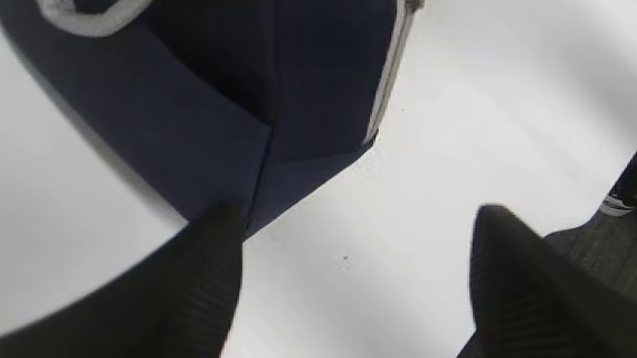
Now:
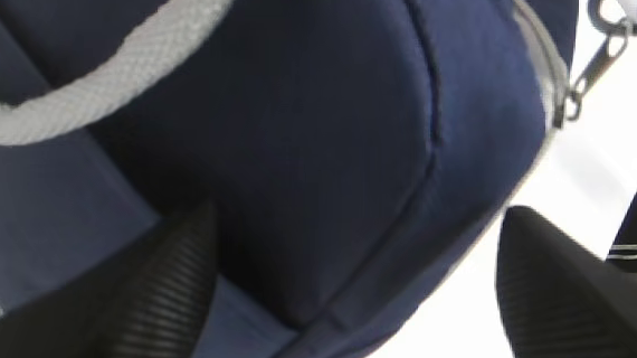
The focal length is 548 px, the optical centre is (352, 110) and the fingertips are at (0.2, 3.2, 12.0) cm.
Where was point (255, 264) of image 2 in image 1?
[248, 89]
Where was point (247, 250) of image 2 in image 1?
[243, 82]
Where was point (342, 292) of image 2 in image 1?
[280, 90]
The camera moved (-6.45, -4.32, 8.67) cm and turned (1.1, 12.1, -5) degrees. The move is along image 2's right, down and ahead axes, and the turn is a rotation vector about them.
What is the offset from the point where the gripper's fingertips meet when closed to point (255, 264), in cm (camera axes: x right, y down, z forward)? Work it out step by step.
Same point in image 1: (248, 89)
Lens distortion: small
Without the rotation = (248, 89) rotated by (-1.1, -12.1, 5) degrees = (123, 84)
Parallax in y = 84 - 264 = -180 px
Pixels from centre = 84 - 110 = -26 px
Depth = (focal length * move down - pixels from centre * move ahead) / parallax = (548 * (-4.32) - (-26) * 8.67) / (-180) = (-2367.36 - (-225.42)) / (-180) = -2141.94 / (-180) = 11.9 cm
Right of the camera = (x - centre x) * depth / focal length = (255 - 352) * 11.9 / 548 = -2.1 cm
Down from the camera = (y - centre y) * depth / focal length = (264 - 110) * 11.9 / 548 = 3.3 cm
From the fingertips = (right, down, depth) - fingertips = (-2.1, 3.3, 11.9) - (0.2, 3.2, 12.0) = (-2.3, 0.1, -0.1) cm
If I closed now, would that point be between the fingertips? maybe
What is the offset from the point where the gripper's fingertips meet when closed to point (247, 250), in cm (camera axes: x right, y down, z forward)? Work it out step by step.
Same point in image 1: (243, 82)
Lens distortion: small
Without the rotation = (243, 82) rotated by (-1.1, -12.1, 5) degrees = (118, 76)
Parallax in y = 76 - 250 = -174 px
Pixels from centre = 76 - 110 = -34 px
Depth = (focal length * move down - pixels from centre * move ahead) / parallax = (548 * (-4.32) - (-34) * 8.67) / (-174) = (-2367.36 - (-294.78)) / (-174) = -2072.58 / (-174) = 11.9 cm
Right of the camera = (x - centre x) * depth / focal length = (247 - 352) * 11.9 / 548 = -2.3 cm
Down from the camera = (y - centre y) * depth / focal length = (250 - 110) * 11.9 / 548 = 3.0 cm
From the fingertips = (right, down, depth) - fingertips = (-2.3, 3.0, 11.9) - (0.2, 3.2, 12.0) = (-2.5, -0.2, -0.1) cm
If I closed now, would that point be between the fingertips? maybe
